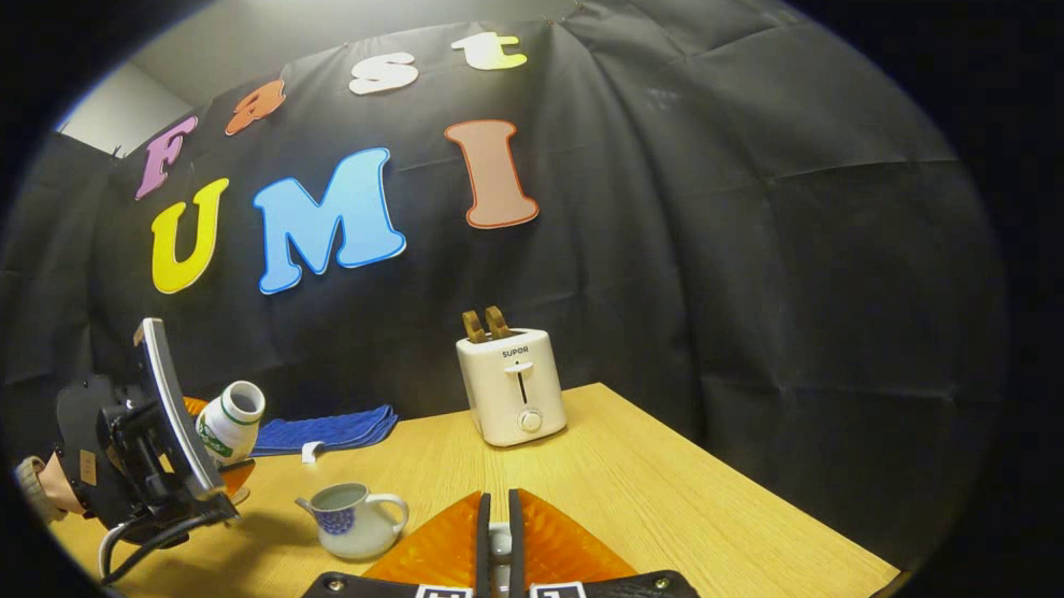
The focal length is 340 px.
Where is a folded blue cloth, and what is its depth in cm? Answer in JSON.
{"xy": [326, 429], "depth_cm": 57.5}
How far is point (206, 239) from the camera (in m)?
0.584
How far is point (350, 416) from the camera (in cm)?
64.1
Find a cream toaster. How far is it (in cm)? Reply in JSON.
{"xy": [512, 384], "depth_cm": 43.3}
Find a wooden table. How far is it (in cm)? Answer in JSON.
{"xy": [680, 521], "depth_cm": 20.7}
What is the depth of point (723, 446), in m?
0.524
